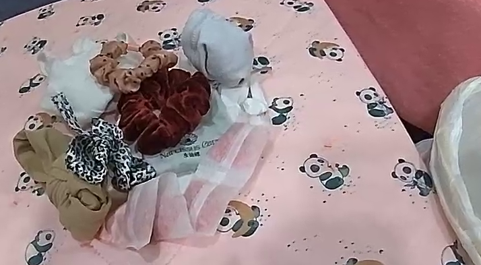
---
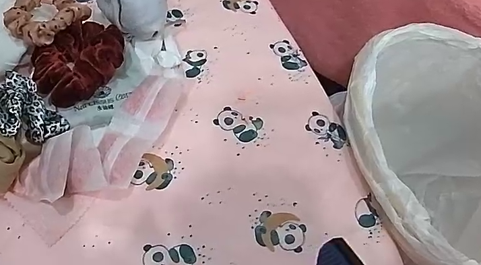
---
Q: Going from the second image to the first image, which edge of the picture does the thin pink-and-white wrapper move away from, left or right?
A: Left.
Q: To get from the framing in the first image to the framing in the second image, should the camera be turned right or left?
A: Right.
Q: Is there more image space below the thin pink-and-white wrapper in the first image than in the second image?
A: No.
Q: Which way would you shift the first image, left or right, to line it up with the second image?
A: Left.
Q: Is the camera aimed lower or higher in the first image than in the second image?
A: Higher.
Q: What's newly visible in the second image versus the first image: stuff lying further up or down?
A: Down.
